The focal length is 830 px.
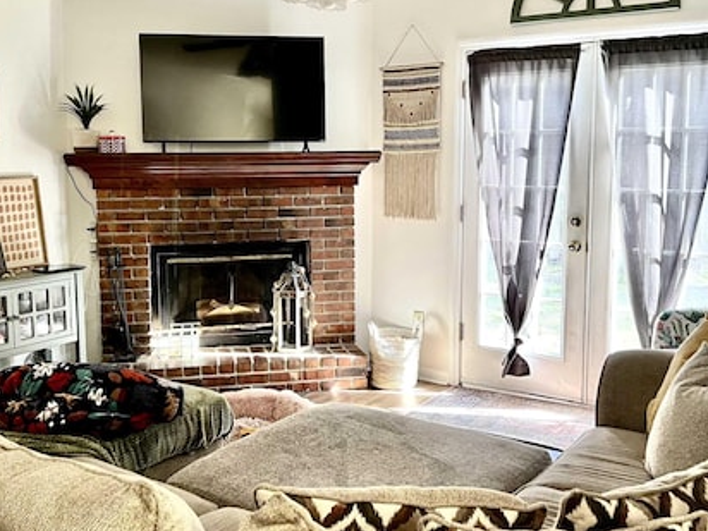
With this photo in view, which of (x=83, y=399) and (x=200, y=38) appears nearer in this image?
(x=83, y=399)

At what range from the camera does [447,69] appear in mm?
4861

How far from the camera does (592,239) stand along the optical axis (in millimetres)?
4537

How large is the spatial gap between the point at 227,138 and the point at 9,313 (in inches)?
63.1

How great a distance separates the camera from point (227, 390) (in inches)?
190

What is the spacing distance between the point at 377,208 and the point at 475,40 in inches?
47.7

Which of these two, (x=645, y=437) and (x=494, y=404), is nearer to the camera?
(x=645, y=437)

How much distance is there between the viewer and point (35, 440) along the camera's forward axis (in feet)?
8.85

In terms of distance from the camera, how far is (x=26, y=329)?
14.4 feet

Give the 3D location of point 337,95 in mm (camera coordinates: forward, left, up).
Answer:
(5128, 103, 1055)

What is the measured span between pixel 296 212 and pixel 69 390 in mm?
2519

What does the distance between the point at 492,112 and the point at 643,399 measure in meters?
2.21

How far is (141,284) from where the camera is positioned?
5.01 m

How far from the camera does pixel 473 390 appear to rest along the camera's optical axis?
16.5ft

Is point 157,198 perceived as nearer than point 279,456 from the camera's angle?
No

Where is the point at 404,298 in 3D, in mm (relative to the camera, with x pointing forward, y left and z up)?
(5270, -317, -204)

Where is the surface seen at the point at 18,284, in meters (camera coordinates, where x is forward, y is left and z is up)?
(4.31, 1.76, -0.10)

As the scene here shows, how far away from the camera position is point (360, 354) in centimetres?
511

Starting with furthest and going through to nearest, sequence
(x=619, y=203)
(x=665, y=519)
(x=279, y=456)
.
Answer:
(x=619, y=203), (x=279, y=456), (x=665, y=519)

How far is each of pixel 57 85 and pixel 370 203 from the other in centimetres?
203

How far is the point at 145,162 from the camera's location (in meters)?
4.77

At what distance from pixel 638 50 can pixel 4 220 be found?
11.5 ft

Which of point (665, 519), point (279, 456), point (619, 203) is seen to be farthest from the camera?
point (619, 203)
